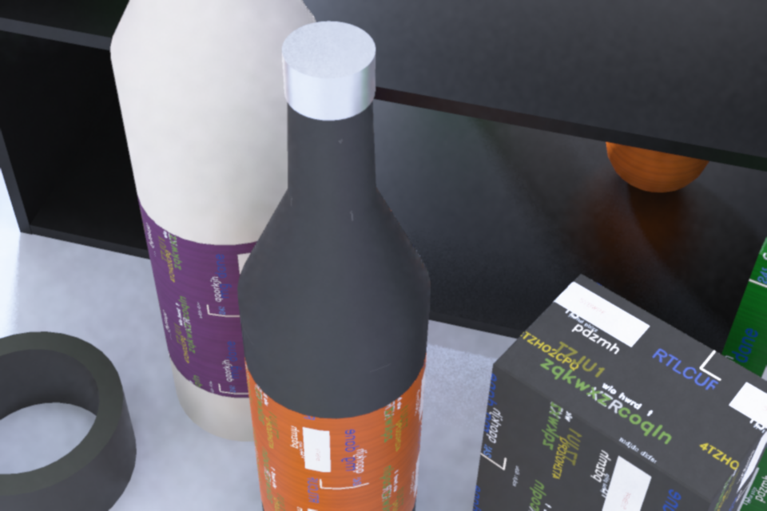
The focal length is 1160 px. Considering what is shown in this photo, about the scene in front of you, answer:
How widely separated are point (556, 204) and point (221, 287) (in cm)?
28.4

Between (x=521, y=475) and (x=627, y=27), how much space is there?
25.0 centimetres

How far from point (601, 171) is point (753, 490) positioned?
26.3 cm

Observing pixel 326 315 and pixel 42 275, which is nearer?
pixel 326 315

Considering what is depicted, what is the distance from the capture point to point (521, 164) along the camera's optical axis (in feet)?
2.517

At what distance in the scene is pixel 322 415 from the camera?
45.4cm

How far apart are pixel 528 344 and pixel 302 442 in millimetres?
100

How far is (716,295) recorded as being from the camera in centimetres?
69.1

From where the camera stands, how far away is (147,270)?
70.9 cm

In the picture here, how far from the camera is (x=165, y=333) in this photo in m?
0.598

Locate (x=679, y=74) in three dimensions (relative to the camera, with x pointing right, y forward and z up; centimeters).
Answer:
(14.8, 57.8, 9.0)

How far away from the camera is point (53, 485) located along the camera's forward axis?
1.804 feet

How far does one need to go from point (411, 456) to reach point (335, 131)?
187 mm

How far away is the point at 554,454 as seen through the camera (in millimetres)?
467

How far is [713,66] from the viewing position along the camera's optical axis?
22.93 inches

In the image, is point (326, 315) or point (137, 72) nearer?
point (326, 315)

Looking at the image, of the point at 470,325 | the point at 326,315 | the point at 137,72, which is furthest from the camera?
the point at 470,325

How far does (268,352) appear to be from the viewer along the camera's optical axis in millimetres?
439

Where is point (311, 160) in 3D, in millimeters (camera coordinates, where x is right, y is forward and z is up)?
(-24, 387, 32)

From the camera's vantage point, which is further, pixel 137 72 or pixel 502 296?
pixel 502 296

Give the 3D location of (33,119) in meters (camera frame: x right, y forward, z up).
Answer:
(-0.212, 0.699, 0.082)

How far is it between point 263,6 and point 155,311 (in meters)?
0.283

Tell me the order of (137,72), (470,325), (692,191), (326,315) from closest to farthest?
1. (326,315)
2. (137,72)
3. (470,325)
4. (692,191)
